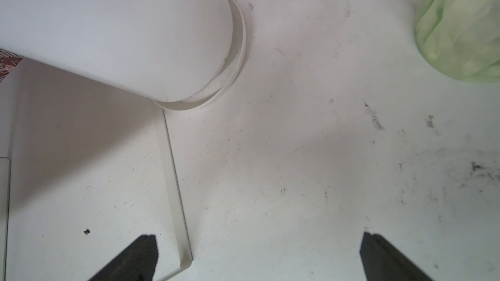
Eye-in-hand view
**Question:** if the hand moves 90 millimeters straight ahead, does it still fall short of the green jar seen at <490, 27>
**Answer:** No.

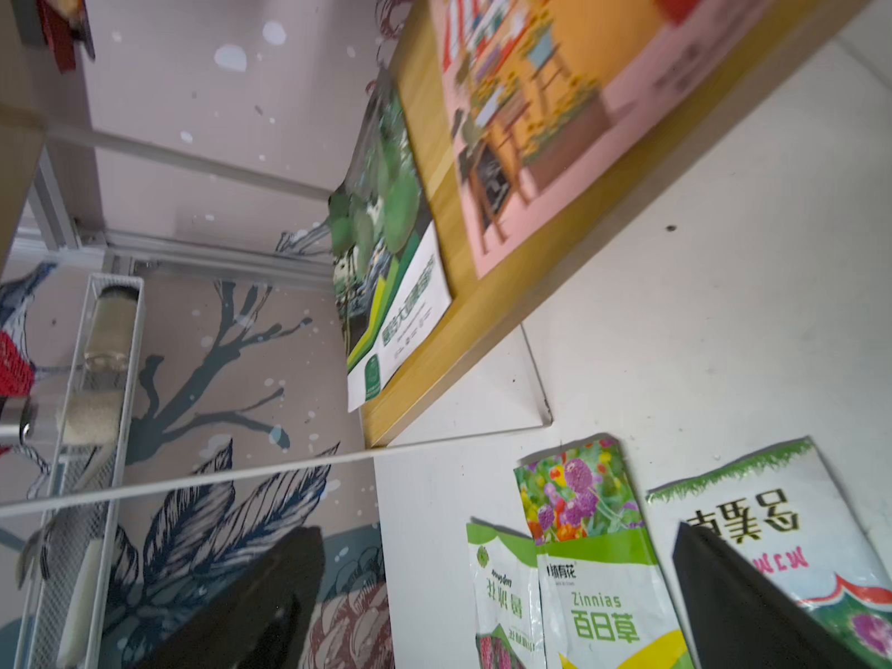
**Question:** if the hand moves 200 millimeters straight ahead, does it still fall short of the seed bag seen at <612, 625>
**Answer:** No.

